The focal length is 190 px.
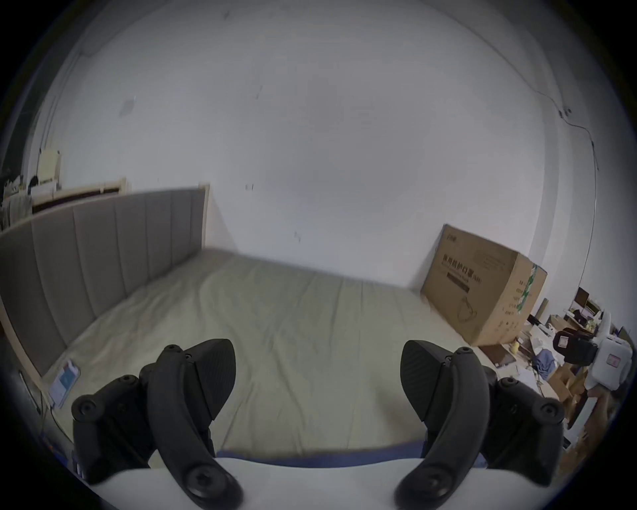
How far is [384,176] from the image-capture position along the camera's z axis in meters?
0.986

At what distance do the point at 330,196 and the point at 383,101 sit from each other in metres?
0.684

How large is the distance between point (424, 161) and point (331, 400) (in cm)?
125.6

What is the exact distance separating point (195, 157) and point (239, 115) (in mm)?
368

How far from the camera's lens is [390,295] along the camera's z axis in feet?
3.373

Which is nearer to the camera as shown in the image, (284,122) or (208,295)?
(208,295)

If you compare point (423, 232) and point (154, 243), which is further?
point (423, 232)

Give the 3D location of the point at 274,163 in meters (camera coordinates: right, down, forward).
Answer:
(-0.243, -0.509, 0.949)

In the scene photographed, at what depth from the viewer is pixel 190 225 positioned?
2.768 feet

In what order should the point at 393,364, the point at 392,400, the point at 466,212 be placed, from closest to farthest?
the point at 392,400
the point at 393,364
the point at 466,212

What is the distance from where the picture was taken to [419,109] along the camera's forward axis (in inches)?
32.62

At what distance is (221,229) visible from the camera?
3.466 feet

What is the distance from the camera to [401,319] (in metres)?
0.798

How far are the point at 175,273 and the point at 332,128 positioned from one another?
1086mm

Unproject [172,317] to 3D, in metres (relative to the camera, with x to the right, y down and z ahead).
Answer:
(-0.467, 0.197, 0.464)

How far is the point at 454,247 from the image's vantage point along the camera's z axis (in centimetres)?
96.3

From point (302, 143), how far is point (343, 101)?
0.354m

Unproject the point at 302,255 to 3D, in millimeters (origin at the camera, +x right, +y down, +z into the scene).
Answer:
(-98, -2, 1126)

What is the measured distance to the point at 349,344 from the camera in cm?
58.3

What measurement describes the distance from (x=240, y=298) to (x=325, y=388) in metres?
0.454

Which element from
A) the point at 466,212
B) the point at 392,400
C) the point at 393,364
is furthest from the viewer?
the point at 466,212

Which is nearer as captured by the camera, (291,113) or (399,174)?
(291,113)

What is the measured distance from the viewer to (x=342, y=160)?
0.954 metres
